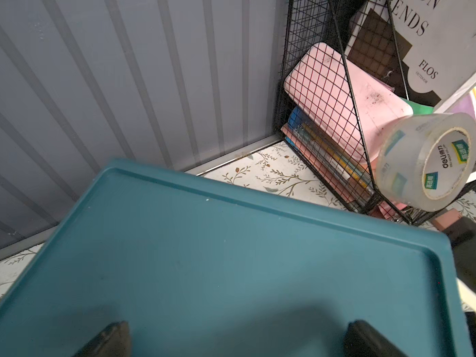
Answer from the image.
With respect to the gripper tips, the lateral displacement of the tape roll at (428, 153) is 21.4 cm right.
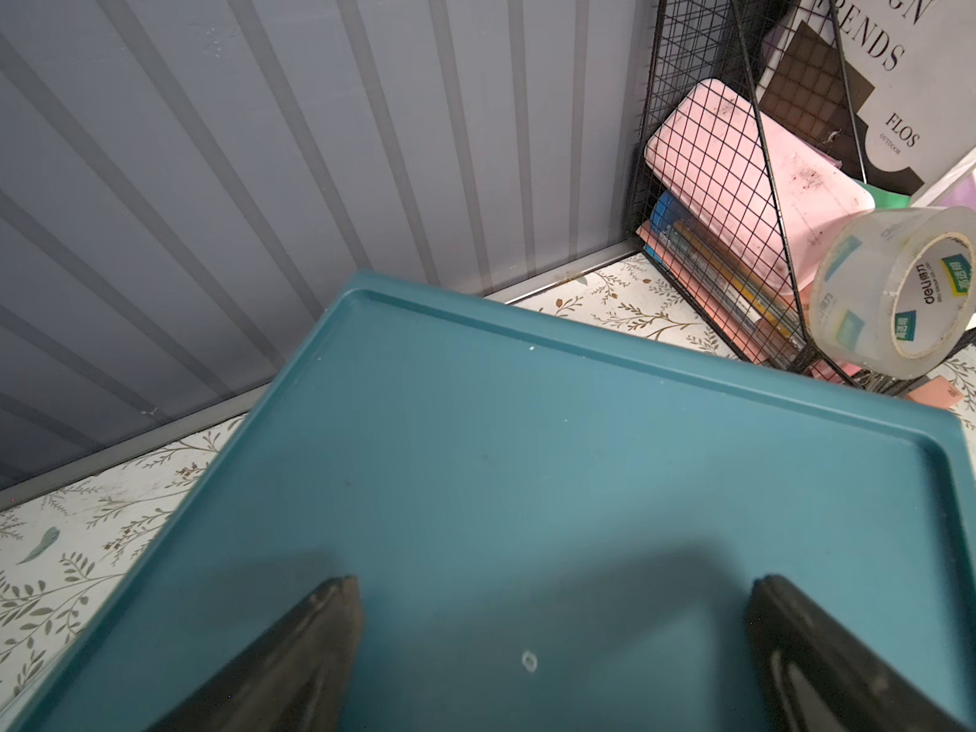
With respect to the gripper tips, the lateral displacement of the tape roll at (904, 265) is 22.4 cm right.
